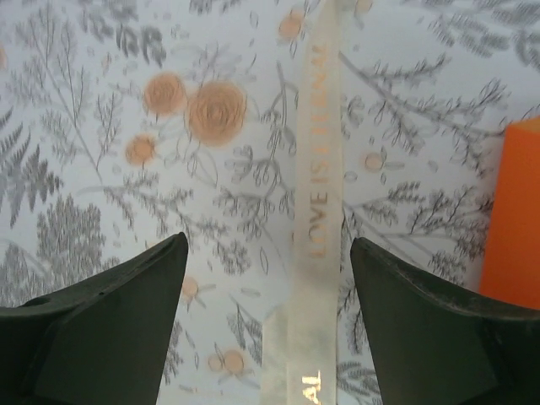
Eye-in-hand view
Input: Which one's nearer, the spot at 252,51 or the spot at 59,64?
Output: the spot at 252,51
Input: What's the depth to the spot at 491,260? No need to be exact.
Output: 14 centimetres
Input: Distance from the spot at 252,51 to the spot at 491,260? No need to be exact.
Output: 17 centimetres
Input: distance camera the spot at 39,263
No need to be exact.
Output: 23 centimetres
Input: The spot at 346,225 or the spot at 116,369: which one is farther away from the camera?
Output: the spot at 346,225
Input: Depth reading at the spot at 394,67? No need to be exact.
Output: 17 centimetres
